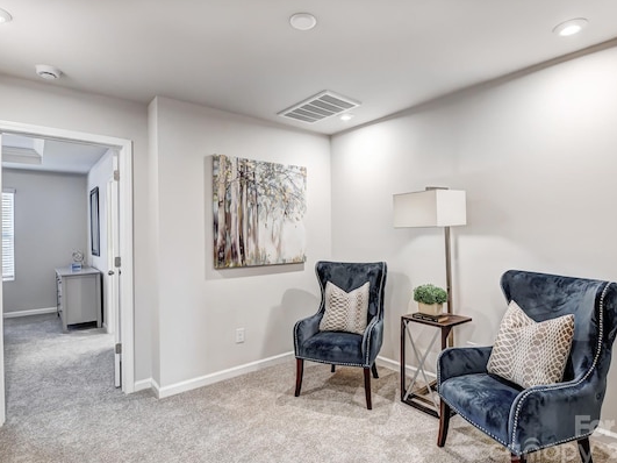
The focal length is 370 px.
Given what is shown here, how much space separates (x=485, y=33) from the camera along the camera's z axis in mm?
2102

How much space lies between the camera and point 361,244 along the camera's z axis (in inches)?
152

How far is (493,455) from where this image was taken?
2090 mm

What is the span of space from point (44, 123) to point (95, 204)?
11.2 ft

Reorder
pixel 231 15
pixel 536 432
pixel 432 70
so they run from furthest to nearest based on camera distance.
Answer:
pixel 432 70 → pixel 231 15 → pixel 536 432

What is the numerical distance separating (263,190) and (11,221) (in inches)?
199

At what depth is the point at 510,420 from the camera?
1649mm

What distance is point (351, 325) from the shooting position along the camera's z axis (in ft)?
10.3

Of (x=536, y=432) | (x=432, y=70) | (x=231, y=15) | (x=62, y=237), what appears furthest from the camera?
(x=62, y=237)

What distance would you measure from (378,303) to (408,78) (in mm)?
1827

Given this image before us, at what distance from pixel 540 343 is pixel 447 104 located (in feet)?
6.62

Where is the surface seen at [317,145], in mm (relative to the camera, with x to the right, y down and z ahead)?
(108, -945, 4108)

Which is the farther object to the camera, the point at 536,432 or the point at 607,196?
the point at 607,196

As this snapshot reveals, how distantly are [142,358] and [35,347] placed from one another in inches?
87.2

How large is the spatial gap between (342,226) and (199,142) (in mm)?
1697

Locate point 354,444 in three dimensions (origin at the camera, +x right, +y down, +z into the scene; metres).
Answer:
(0.29, 1.32, 2.26)

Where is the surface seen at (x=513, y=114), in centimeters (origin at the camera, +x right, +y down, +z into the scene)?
(149, -85, 264)

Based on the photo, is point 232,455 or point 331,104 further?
point 331,104

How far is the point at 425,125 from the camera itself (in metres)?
3.22

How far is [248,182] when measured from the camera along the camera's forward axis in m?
3.51

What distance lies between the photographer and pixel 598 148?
7.28ft

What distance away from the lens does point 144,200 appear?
323 cm

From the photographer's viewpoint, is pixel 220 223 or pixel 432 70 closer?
pixel 432 70
